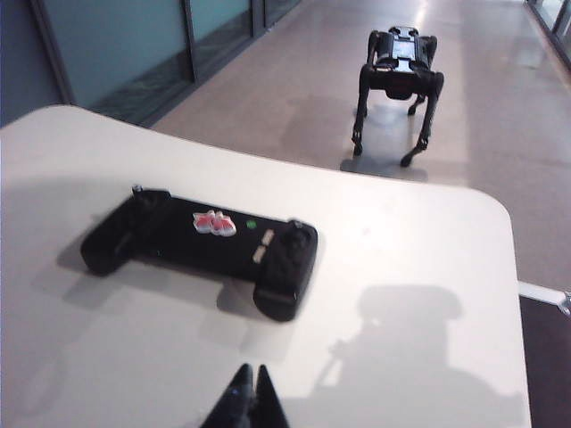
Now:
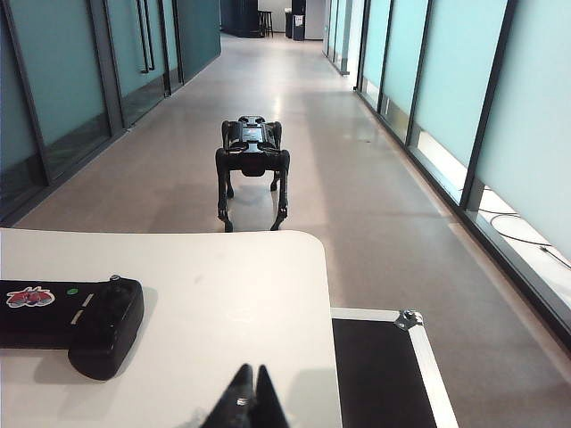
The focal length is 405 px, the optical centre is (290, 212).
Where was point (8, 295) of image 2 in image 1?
[194, 216]
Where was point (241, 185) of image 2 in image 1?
[376, 104]
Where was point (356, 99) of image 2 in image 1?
[526, 12]
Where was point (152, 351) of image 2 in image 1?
[323, 303]
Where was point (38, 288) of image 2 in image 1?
[220, 214]
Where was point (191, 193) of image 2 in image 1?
[323, 106]
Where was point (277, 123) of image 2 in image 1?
[433, 37]
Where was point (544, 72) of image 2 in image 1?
out of view
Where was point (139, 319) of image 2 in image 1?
[312, 267]
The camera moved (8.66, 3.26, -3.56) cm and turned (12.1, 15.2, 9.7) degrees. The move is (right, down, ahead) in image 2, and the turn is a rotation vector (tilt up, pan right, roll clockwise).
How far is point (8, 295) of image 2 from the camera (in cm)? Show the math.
In image 1: (194, 216)
Lens distortion: small
Corrected for the turn = (194, 216) rotated by (-12.1, -15.2, -9.7) degrees = (75, 337)
Disparity in x = 75 - 8 = 67 px
Pixels from centre = 75 - 290 = -215 px
Depth = (focal length * move right - pixels from centre * move ahead) / disparity = (405 * 8.66 - (-215) * (-3.56)) / 67 = (3507.3 - 765.4) / 67 = 2741.9 / 67 = 40.9 cm
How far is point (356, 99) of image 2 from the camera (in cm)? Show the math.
In image 1: (526, 12)
Lens distortion: small
Corrected for the turn = (526, 12) rotated by (-12.1, -15.2, -9.7) degrees = (364, 101)
Disparity in x = 364 - 356 = 8 px, too small to triangulate
Depth by eye ~ 478.2 cm
